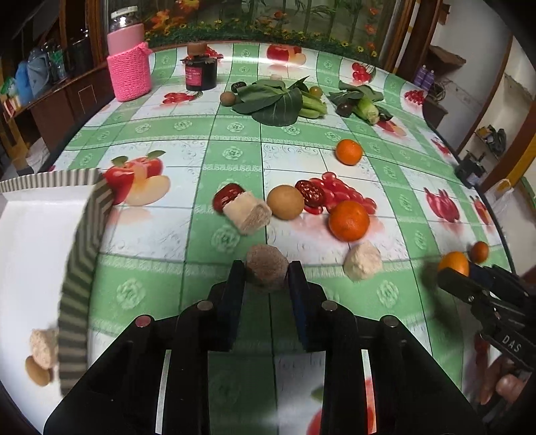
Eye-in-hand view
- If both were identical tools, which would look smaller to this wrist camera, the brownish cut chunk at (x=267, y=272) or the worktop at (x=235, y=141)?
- The worktop.
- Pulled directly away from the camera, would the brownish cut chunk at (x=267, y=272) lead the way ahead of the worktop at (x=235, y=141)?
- No.
